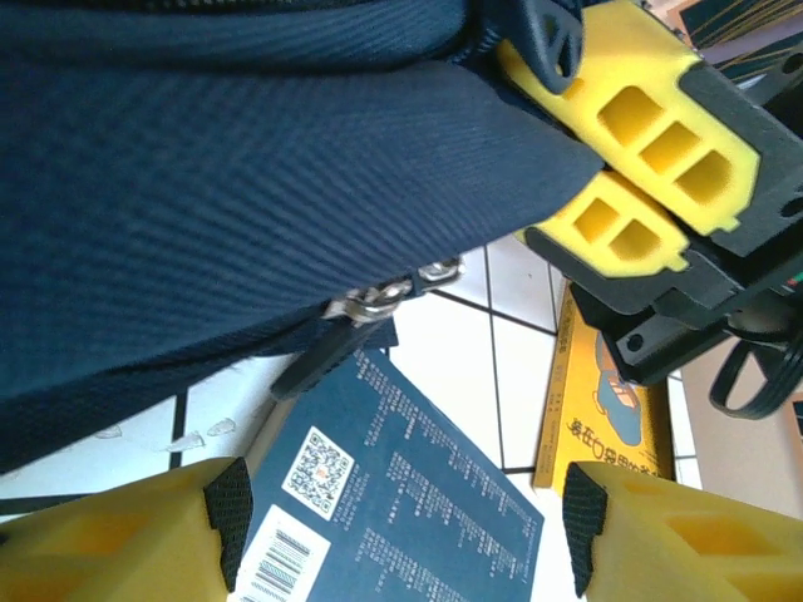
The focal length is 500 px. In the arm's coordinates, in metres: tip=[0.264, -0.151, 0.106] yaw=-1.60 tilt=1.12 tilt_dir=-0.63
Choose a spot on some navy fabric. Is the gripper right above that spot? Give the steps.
Navy fabric: pixel (502, 163)
Spot straight below the gripper: (183, 488)
Error right in the image ≈ -0.020 m, after correcting for the viewing angle (in raw pixels, the point is right of the landing spot)
Error up in the image ≈ 0.043 m
Image right, in the arm's axes = (cos(yaw), sin(yaw)) = (cos(-1.60), sin(-1.60)) = (-0.029, -1.000)
Image up, in the arm's axes = (-sin(yaw), cos(yaw)) = (1.000, -0.029)
Move = error right * image right + error up * image up = -0.020 * (-0.029, -1.000) + 0.043 * (1.000, -0.029) = (0.044, 0.019) m
Goal = tip + move = (0.264, -0.151) + (0.044, 0.019) = (0.308, -0.132) m
Distance to move = sqrt(0.044^2 + 0.019^2) = 0.048 m
Lined up (within 0.02 m)? 0.048 >= 0.02, so no
